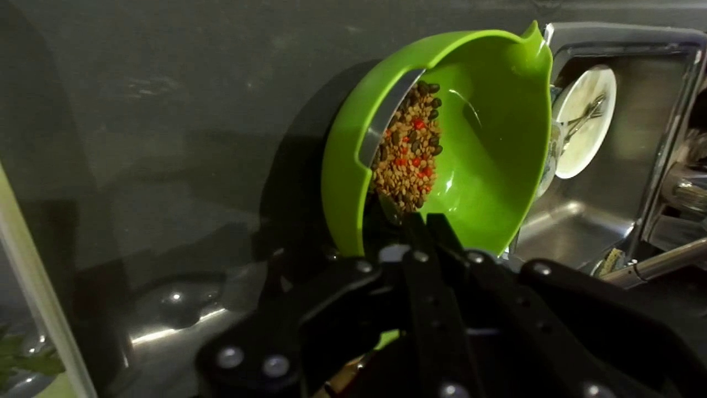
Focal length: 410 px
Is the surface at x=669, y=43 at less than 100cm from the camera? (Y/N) Y
